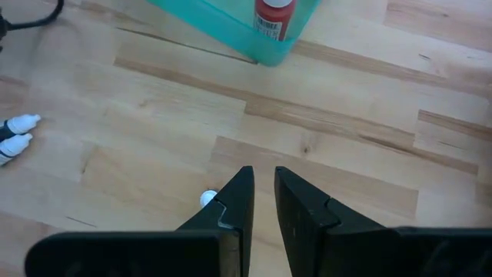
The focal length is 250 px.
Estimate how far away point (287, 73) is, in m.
0.277
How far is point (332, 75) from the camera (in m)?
0.277
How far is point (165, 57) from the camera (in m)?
0.279
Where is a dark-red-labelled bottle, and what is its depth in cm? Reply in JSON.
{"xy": [274, 11], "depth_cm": 20.1}
